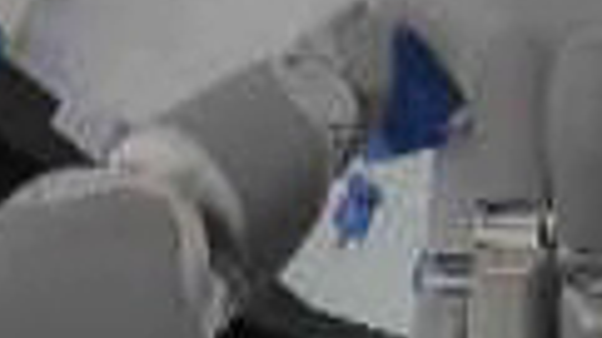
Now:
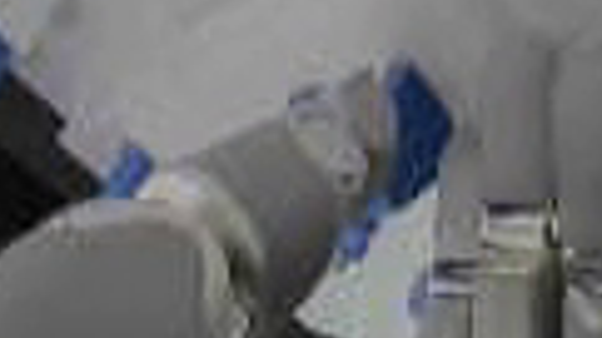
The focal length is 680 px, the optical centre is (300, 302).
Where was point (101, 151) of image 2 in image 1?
[96, 132]
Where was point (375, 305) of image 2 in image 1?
[370, 270]
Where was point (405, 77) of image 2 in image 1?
[402, 34]
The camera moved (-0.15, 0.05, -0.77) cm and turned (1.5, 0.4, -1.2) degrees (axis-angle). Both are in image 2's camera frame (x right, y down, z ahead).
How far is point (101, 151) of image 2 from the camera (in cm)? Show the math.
In image 1: (96, 132)
Lens distortion: too large to triangulate
Depth by eye ~ 33.4 cm
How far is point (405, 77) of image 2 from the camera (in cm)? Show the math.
In image 1: (402, 34)
Lens distortion: too large to triangulate
Depth by eye ~ 13.6 cm
